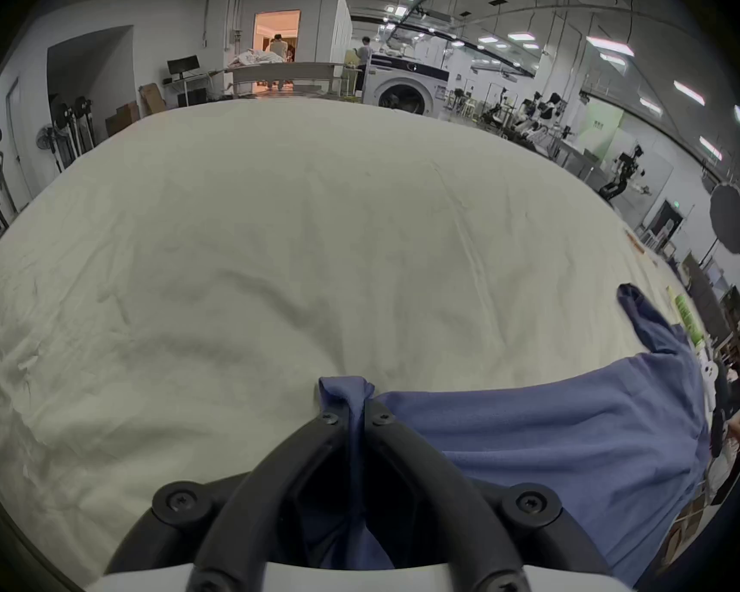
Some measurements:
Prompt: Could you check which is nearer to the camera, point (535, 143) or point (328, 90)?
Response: point (535, 143)

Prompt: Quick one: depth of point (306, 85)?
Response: 4.43 metres

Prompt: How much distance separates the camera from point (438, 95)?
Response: 1.36 metres

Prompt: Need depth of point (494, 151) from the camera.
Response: 0.51 metres

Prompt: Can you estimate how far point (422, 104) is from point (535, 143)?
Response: 3.66 metres

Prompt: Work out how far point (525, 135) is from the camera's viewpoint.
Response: 3.40 metres

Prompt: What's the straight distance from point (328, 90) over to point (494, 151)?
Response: 6.12 metres

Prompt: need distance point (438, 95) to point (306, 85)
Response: 5.25 metres

